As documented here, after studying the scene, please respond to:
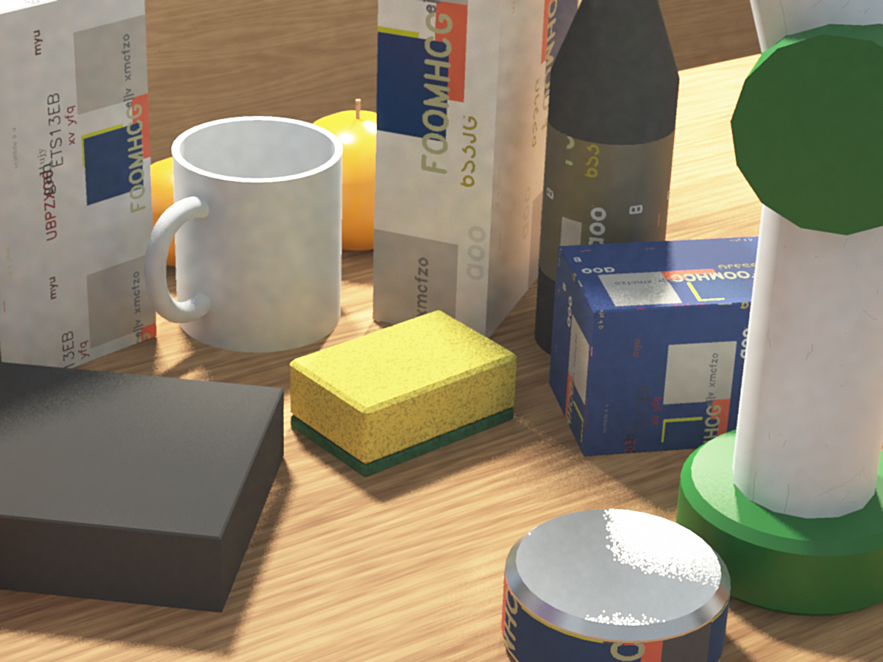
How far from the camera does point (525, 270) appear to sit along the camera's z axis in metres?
1.031

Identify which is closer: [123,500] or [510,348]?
[123,500]

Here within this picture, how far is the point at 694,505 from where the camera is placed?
803 millimetres

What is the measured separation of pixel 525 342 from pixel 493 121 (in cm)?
11.8

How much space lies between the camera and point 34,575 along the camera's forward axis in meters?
0.786

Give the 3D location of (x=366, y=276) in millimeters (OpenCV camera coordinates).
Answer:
(-39, -29, 1051)

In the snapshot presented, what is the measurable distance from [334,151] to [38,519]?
0.279 metres

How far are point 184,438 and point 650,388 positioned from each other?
205mm

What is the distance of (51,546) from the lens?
778 mm

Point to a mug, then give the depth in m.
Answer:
(252,235), 0.944 m

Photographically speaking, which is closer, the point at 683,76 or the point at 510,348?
the point at 510,348

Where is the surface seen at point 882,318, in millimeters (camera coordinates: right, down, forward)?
(166, -5, 758)

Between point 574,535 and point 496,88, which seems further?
point 496,88

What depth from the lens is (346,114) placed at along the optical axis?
3.485 feet

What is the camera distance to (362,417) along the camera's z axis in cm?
86.1

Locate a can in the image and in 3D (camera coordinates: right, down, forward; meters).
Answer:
[614, 591], at (0.063, 0.096, 0.743)

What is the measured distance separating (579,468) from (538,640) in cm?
15.9

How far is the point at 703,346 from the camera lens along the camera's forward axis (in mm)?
880

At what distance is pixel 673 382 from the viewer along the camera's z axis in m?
0.886
